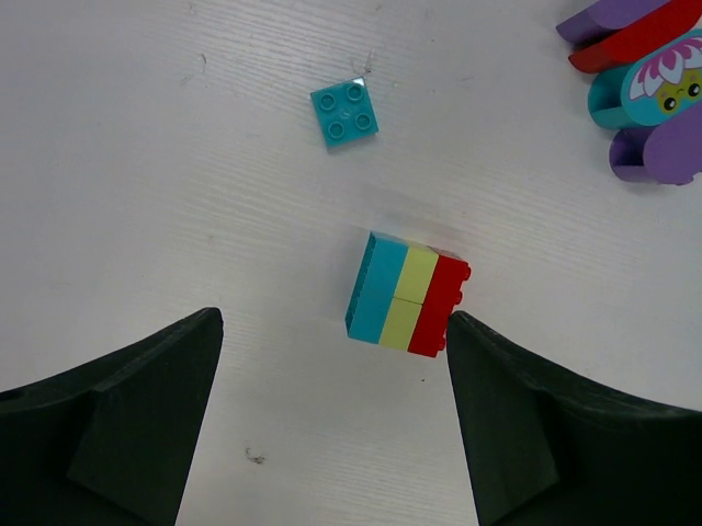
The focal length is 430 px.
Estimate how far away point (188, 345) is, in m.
0.120
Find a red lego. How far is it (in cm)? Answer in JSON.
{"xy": [452, 271], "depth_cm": 25.5}
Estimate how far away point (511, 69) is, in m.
0.259
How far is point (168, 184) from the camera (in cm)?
26.2
